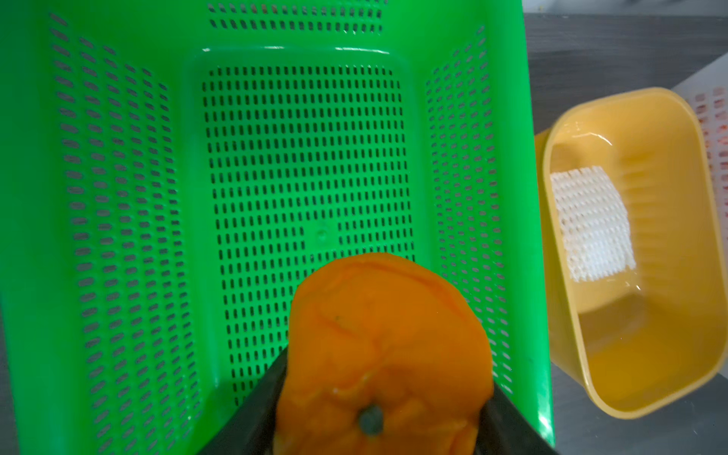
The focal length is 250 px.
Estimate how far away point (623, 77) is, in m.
0.285
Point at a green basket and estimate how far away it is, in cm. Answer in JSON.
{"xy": [228, 146], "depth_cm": 20.8}
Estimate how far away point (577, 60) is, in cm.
27.4
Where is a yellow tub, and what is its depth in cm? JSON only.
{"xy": [638, 327], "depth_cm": 27.1}
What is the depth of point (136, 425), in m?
0.151
